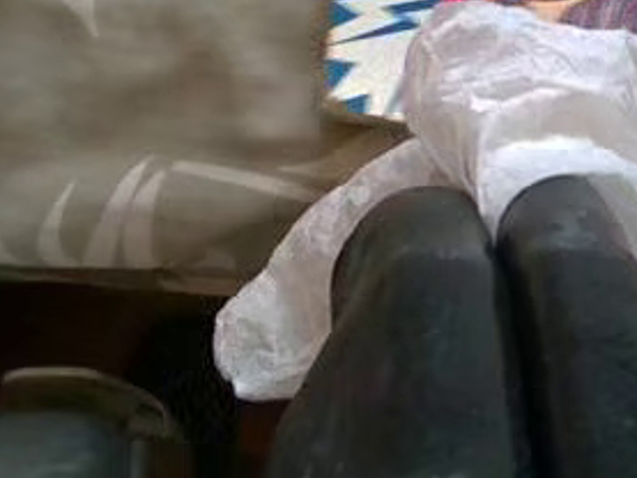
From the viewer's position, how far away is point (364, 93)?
9.18 inches

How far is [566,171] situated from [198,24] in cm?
17.3

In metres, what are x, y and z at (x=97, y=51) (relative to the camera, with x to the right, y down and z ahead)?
(-0.058, -0.050, 0.256)

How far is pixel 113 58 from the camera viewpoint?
256 millimetres

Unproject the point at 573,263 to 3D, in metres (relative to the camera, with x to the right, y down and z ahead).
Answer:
(0.019, 0.002, 0.069)

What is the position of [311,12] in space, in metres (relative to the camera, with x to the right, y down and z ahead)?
(-0.002, -0.059, 0.242)

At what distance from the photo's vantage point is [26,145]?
0.898 feet

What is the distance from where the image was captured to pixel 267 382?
12.6 centimetres

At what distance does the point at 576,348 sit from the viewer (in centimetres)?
6.2

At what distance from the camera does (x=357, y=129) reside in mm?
253

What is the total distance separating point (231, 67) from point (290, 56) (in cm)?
1.7

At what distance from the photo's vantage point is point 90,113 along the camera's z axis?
0.266 metres

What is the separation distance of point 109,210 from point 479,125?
0.631 feet

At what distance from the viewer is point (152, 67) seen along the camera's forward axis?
25.6cm

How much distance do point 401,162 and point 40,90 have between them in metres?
0.176

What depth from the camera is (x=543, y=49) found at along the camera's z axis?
116 mm
